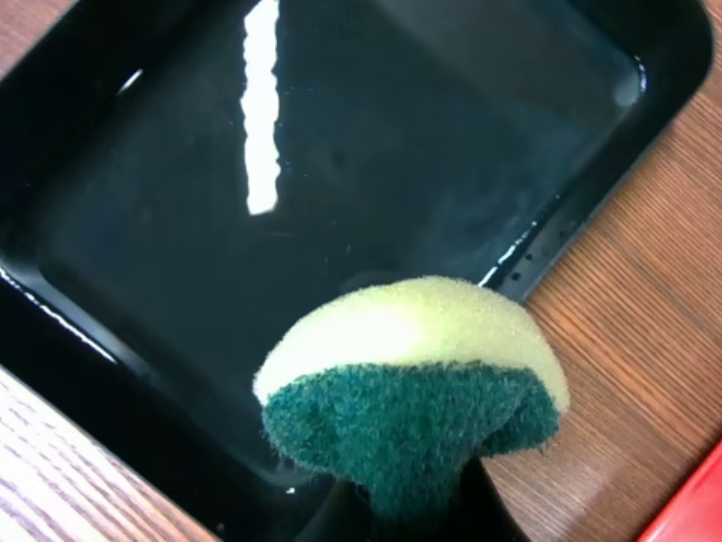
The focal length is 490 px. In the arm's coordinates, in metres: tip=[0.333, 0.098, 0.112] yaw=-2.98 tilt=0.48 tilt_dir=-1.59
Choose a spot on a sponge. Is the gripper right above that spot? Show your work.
Sponge: pixel (409, 377)
Spot straight below the gripper: (388, 353)
Error right in the image ~ -0.004 m
Error up in the image ~ 0.020 m (as if seen from straight overhead; perspective puts the point's pixel below the landing spot)
Image right, in the arm's axes = (cos(yaw), sin(yaw)) = (cos(-2.98), sin(-2.98)) = (-0.987, -0.161)
Image up, in the arm's axes = (-sin(yaw), cos(yaw)) = (0.161, -0.987)
Move = error right * image right + error up * image up = -0.004 * (-0.987, -0.161) + 0.020 * (0.161, -0.987) = (0.007, -0.019) m
New position = tip + move = (0.333, 0.098) + (0.007, -0.019) = (0.340, 0.079) m
Length of the move = sqrt(0.007**2 + (-0.019)**2) = 0.02025 m
Lined up (within 0.02 m)? 0.02025 >= 0.02, so no
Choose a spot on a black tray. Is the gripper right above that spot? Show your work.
Black tray: pixel (387, 136)
Spot straight below the gripper: (388, 353)
Error right in the image ~ -0.002 m
Error up in the image ~ 0.096 m
Image right, in the arm's axes = (cos(yaw), sin(yaw)) = (cos(-2.98), sin(-2.98)) = (-0.987, -0.161)
Image up, in the arm's axes = (-sin(yaw), cos(yaw)) = (0.161, -0.987)
Move = error right * image right + error up * image up = -0.002 * (-0.987, -0.161) + 0.096 * (0.161, -0.987) = (0.017, -0.094) m
New position = tip + move = (0.333, 0.098) + (0.017, -0.094) = (0.350, 0.004) m
Length of the move = sqrt(0.017**2 + (-0.094)**2) = 0.096 m
Lined up (within 0.02 m)? 0.096 >= 0.02, so no
